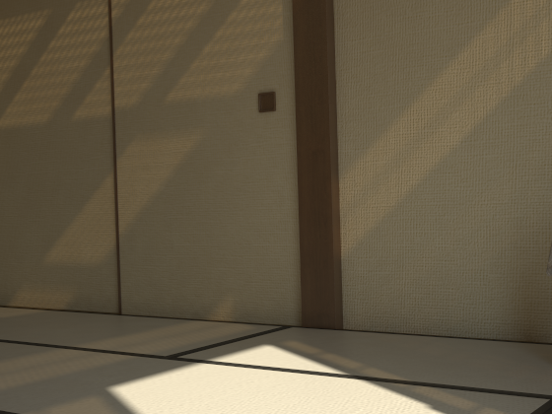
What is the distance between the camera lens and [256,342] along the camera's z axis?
3901 millimetres

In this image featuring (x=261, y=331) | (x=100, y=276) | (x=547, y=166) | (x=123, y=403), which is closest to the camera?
(x=123, y=403)

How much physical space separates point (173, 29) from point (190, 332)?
172cm

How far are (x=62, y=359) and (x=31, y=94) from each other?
247 centimetres

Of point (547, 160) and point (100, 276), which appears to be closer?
point (547, 160)

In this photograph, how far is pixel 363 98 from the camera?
4249 mm

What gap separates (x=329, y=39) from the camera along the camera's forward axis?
14.0 ft

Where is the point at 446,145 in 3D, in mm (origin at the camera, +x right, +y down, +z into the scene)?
(763, -278, 4036)

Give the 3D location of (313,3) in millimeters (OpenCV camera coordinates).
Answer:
(181, -988, 4290)

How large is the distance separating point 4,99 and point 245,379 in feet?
11.0

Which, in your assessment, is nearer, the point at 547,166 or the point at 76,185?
the point at 547,166

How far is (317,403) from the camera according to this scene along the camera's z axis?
8.88 feet

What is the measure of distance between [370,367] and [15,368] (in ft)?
4.53

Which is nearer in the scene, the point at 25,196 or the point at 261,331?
the point at 261,331

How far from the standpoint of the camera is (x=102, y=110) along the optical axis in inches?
204

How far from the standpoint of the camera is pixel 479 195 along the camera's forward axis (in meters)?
3.96

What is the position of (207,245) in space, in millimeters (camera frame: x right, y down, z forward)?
(-375, 213, 4761)

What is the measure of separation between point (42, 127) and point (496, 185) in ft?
9.55

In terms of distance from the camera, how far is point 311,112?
170 inches

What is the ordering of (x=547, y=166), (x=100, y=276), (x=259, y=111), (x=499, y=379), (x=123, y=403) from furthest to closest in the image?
(x=100, y=276), (x=259, y=111), (x=547, y=166), (x=499, y=379), (x=123, y=403)

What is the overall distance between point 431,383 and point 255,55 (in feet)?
7.22

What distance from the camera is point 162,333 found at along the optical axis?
4.22 m

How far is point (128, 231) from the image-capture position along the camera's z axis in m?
5.06
